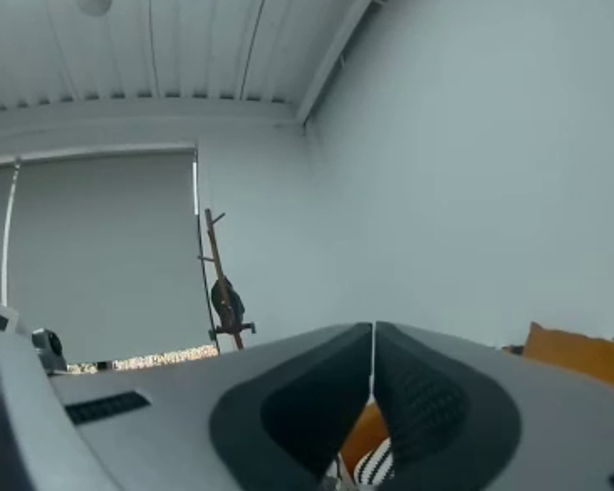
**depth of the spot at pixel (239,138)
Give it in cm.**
It's about 215.0 centimetres away.

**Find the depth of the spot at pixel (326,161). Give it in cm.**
Estimated at 208.7 centimetres.

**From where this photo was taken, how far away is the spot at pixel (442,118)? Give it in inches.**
38.5 inches.

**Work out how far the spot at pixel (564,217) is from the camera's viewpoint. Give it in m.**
The depth is 0.569 metres.

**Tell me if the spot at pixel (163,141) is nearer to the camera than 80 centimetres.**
No

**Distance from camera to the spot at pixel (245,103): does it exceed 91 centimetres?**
Yes

